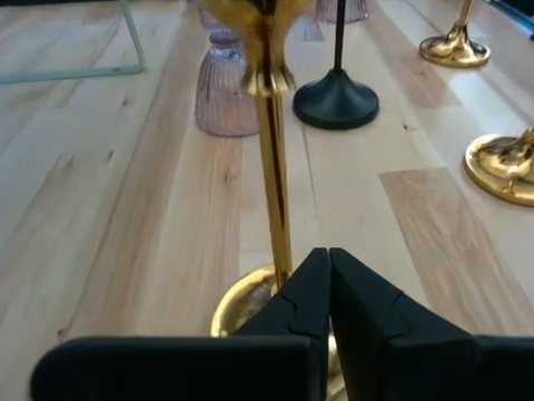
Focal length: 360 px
Prompt: Tell me: which way should the gripper move sideways to avoid the thin gold stem at x=268, y=104, left or right?
Response: Right

Prompt: Answer down or up: on screen, which way is the gold holder at x=518, y=167 from the black holder at x=335, y=104?
Response: Down

Prompt: Would the fingertips move past the black holder at x=335, y=104 with the gripper advancing 5 inches? True or false?
Response: False

Prompt: i need to know: does the thin gold stem at x=268, y=104 go farther from the camera or closer to the camera when it's moved to the black holder at x=335, y=104?
Response: Farther

Prompt: Is the gold holder at x=518, y=167 to the left or right of the gripper in the image?
Response: Right

